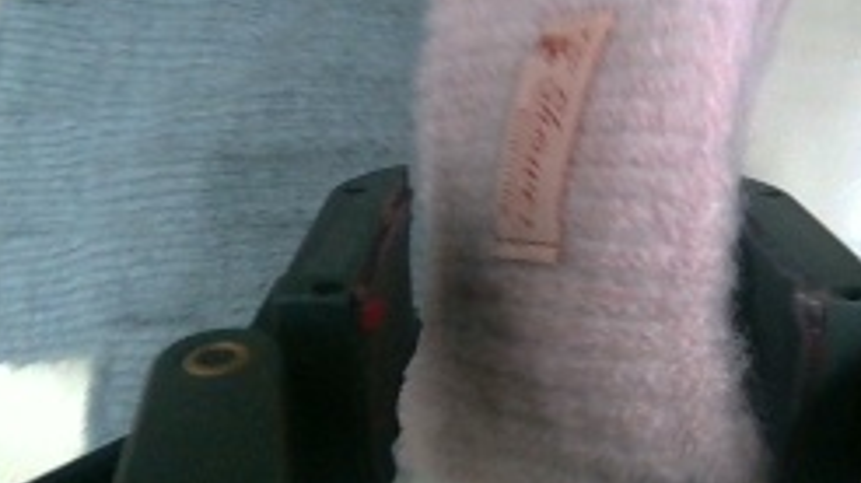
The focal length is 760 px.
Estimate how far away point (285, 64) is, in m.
0.143
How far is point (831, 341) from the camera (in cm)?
7.3
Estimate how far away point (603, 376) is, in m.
0.091
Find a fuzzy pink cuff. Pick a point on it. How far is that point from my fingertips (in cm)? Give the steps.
Where the fingertips would meet: at (551, 250), depth ≈ 11.2 cm
Fuzzy pink cuff: at (600, 274), depth ≈ 9.1 cm
Forward = object depth − fingertip depth = 9.1 − 11.2 = -2.1 cm
Right of the fingertips ≈ 0.4 cm
Down from the fingertips ≈ 0.2 cm
Total distance = √(forward² + right² + down²) = √((-2.1)² + 0.4² + 0.2²) = 2.1 cm
